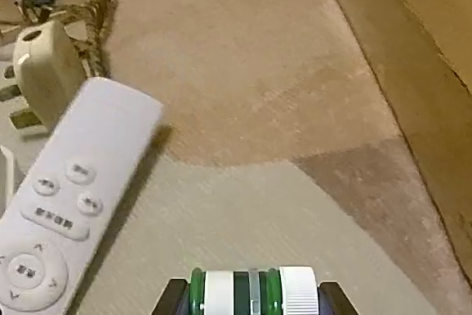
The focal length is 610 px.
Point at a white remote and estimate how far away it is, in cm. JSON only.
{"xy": [34, 261], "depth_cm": 21.0}
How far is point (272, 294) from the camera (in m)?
0.13
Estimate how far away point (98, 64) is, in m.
0.32
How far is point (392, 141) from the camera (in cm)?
26.5
